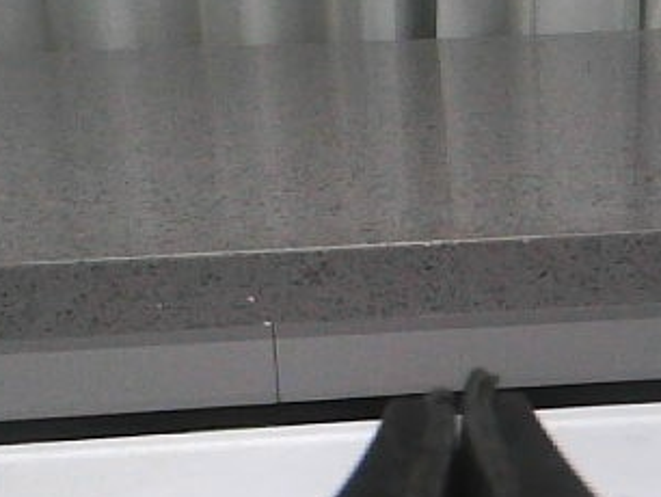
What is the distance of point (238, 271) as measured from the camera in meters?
0.52

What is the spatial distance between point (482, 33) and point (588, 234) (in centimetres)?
67.1

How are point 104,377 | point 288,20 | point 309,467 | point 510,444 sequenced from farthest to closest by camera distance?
1. point 288,20
2. point 104,377
3. point 309,467
4. point 510,444

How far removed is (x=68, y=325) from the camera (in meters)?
0.54

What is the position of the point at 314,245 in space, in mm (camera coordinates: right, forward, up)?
(-8, 518, 2)

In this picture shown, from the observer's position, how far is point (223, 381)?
1.797 ft

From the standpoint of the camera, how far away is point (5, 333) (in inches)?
21.21

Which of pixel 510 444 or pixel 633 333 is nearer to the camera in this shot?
pixel 510 444

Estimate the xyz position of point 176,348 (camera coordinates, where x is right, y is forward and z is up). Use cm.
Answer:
(-7.6, 54.1, -5.0)

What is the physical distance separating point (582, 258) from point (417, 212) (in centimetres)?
9.3

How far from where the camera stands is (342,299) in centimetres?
52.3

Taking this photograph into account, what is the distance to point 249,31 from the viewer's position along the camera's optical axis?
115.1cm

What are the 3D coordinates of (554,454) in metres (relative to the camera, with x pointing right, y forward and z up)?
(0.022, 0.103, -0.020)

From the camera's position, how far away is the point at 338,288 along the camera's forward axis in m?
0.52

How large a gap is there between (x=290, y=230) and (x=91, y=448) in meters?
0.14

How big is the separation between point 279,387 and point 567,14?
704mm

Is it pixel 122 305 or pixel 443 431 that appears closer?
pixel 443 431

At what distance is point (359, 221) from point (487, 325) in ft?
0.28

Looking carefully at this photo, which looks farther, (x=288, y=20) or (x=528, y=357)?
(x=288, y=20)

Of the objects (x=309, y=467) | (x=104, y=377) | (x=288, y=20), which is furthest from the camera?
(x=288, y=20)

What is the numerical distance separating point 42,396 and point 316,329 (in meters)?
0.14

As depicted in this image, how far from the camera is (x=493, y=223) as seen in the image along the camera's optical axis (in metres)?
0.53

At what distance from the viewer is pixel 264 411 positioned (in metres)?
0.56
